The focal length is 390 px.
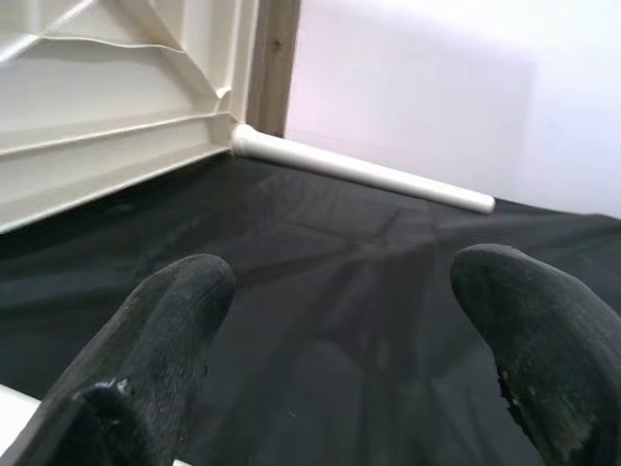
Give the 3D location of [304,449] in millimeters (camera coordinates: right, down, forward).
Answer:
(-2, 105, 185)

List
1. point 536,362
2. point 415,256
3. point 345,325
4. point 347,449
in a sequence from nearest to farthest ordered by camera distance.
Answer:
point 536,362, point 347,449, point 345,325, point 415,256

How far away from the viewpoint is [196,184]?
0.457 m

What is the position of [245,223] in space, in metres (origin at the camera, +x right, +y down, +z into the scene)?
(-0.064, -0.004, 0.394)

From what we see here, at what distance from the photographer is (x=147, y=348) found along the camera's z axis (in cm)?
6.2

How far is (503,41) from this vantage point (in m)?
0.593

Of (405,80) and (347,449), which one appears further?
(405,80)

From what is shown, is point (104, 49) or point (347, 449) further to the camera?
point (104, 49)

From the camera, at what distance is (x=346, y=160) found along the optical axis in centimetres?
60.0

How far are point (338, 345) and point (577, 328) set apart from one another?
20.1 centimetres

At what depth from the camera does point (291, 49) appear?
0.643 metres

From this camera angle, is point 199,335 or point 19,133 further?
point 19,133

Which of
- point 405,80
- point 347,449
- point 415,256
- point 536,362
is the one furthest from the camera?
point 405,80

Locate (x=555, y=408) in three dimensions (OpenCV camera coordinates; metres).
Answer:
(0.041, 0.030, 0.065)

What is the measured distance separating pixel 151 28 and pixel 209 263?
324 mm

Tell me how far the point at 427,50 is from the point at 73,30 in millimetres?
514

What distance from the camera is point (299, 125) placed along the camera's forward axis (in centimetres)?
68.6

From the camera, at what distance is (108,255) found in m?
0.295

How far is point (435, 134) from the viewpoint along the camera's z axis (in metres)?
0.648

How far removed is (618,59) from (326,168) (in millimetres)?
453

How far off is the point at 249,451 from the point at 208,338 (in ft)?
0.414

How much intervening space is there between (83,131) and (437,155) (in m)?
0.529

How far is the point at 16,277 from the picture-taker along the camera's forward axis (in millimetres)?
251
